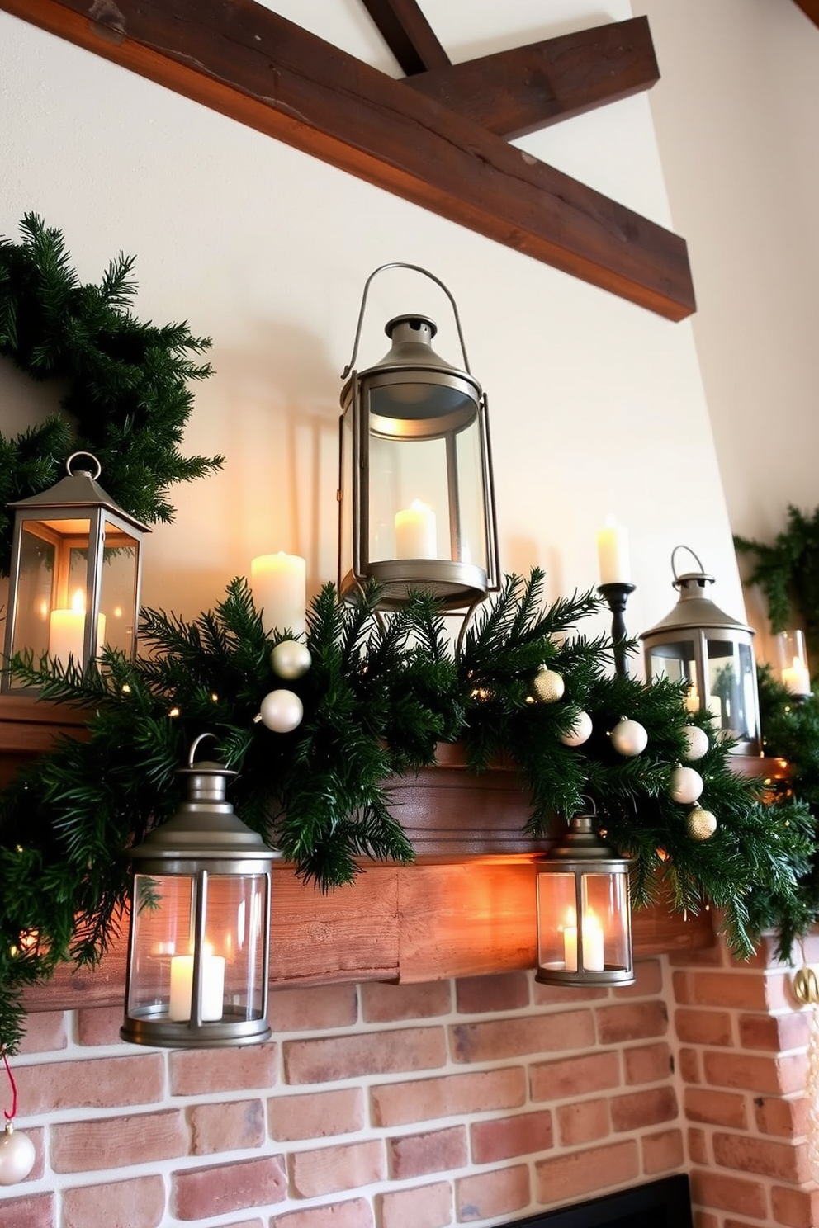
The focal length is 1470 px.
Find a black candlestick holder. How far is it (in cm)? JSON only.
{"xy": [617, 621], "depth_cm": 226.7}
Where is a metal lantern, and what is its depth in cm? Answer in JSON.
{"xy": [415, 470], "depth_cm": 203.7}
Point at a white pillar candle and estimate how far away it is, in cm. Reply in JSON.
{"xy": [280, 591], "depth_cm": 188.8}
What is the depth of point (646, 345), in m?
2.65
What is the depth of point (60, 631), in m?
1.73
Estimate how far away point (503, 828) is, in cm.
196.9
